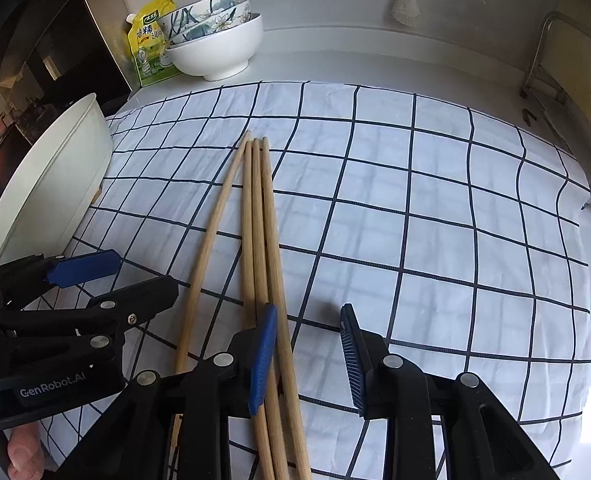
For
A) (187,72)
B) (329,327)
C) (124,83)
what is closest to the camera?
(329,327)

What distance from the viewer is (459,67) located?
0.798ft

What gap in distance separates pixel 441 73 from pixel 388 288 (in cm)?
30.8

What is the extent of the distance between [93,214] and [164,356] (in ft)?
0.596

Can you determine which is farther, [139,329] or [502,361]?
[139,329]

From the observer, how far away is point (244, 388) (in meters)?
0.068

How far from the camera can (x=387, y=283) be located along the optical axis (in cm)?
13.0

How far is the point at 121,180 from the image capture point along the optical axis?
0.717ft

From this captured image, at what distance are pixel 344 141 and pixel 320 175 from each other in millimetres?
40

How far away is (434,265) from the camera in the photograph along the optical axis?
12.9cm

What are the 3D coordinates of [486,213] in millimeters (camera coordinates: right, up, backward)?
(130, 20, -138)

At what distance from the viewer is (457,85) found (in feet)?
0.745

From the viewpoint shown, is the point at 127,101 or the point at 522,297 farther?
the point at 127,101

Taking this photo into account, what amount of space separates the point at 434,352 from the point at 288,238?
4.14 inches

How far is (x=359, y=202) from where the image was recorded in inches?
6.20

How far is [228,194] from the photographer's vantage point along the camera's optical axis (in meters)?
0.176

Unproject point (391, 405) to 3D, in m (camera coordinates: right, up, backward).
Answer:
(0.027, -0.047, -0.058)

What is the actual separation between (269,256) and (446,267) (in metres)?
0.103

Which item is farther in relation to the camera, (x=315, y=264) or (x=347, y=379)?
(x=315, y=264)

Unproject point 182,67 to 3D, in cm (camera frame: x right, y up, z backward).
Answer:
(-15.1, 23.0, -25.6)

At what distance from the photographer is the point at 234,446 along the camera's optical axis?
0.099 meters

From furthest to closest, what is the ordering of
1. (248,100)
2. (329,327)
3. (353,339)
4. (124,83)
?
(124,83) > (248,100) > (329,327) > (353,339)

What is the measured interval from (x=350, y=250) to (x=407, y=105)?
12.4 cm
